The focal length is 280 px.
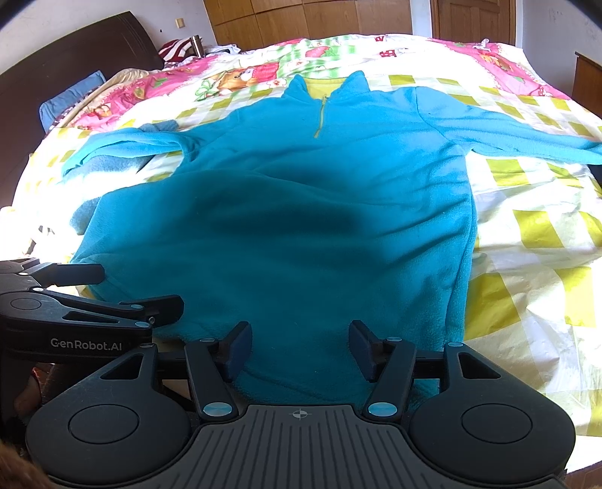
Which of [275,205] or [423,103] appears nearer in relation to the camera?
[275,205]

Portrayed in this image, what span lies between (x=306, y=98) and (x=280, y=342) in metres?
0.454

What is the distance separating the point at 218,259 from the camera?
262mm

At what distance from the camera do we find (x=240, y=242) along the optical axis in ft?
0.897

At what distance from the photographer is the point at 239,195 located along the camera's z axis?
0.953 ft

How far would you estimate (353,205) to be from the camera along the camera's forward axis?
0.272 m

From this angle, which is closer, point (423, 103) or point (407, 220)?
point (407, 220)

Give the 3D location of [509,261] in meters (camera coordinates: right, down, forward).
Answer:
(0.177, 0.001, 0.192)

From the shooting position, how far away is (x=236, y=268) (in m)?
0.252

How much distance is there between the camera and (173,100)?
0.693 meters

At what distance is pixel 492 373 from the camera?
0.063m

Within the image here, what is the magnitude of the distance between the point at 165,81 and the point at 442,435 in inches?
52.86

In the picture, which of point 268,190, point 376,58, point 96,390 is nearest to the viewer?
point 96,390

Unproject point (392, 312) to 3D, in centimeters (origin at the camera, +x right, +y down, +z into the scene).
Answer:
(6.3, 3.6, 18.5)

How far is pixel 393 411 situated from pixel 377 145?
35.9 centimetres

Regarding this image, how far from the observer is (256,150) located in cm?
39.4

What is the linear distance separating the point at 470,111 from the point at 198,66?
131.8 centimetres
